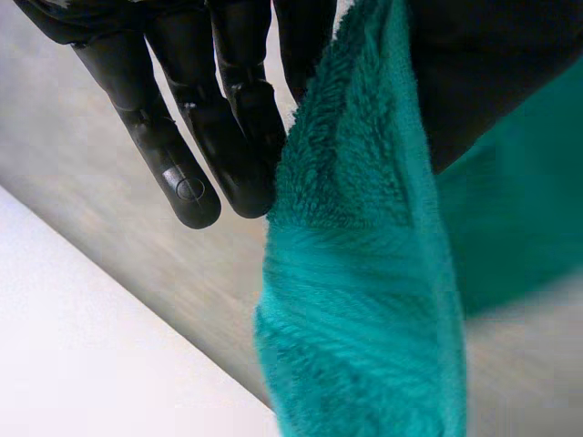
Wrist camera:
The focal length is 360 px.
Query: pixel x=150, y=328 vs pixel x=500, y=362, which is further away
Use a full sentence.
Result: Of pixel x=150, y=328 and pixel x=500, y=362, the camera is farther from pixel x=150, y=328.
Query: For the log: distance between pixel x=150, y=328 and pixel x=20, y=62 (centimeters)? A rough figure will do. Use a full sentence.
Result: The 3D distance between pixel x=150, y=328 and pixel x=20, y=62 comes to 65 centimeters.
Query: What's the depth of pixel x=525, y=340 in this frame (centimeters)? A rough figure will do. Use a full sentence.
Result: The estimated depth of pixel x=525, y=340 from the camera is 47 centimeters.
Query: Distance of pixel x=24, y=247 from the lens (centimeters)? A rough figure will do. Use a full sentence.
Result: Pixel x=24, y=247 sits 70 centimeters from the camera.
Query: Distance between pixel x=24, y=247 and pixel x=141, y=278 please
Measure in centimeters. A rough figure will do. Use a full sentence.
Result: Pixel x=24, y=247 and pixel x=141, y=278 are 26 centimeters apart.
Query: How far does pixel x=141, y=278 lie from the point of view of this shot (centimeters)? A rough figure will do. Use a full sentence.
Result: From where the picture was taken, pixel x=141, y=278 is about 66 centimeters away.
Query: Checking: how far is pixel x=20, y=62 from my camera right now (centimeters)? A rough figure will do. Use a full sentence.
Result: The depth of pixel x=20, y=62 is 77 centimeters.
